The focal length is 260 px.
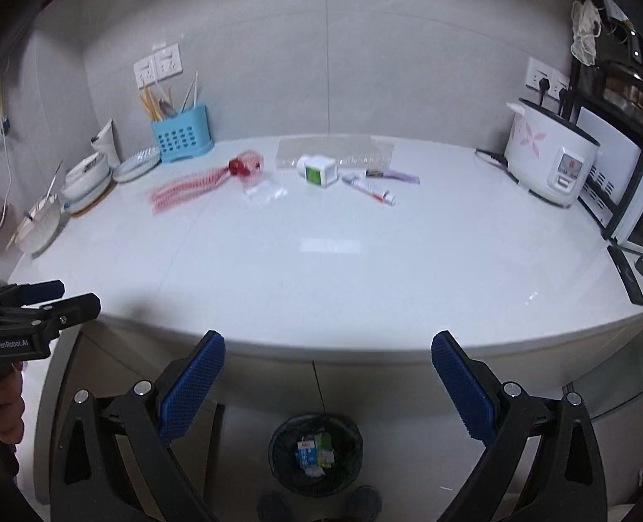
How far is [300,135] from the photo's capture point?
0.611 metres

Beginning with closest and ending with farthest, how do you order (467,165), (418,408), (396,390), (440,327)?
1. (440,327)
2. (396,390)
3. (467,165)
4. (418,408)

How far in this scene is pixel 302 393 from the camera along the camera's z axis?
0.472 meters

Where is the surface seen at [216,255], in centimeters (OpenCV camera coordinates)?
(-14.5, -0.8, 33.5)

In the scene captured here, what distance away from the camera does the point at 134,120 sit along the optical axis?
559mm

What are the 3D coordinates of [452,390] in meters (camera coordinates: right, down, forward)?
(0.050, 0.050, 0.081)

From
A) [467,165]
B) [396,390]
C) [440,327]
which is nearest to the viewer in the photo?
[440,327]

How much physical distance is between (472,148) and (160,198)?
764mm

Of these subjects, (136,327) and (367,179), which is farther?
(367,179)

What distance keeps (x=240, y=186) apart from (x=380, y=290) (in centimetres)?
32.8

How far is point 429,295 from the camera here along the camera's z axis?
27.6 centimetres

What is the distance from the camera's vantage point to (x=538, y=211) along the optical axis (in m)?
0.390

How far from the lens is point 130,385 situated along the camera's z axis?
0.424 metres

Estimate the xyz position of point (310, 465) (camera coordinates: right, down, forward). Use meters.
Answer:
(-0.047, 0.743, 0.716)

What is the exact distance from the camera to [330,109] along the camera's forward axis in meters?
0.557

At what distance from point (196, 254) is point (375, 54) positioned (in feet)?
1.830

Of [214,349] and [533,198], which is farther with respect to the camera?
[533,198]

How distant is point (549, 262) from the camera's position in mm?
298

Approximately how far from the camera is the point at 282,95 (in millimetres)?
535

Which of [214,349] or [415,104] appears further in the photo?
[415,104]

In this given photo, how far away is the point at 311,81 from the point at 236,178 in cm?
30.0

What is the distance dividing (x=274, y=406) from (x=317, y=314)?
1.925 ft

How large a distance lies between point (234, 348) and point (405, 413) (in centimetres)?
64.2
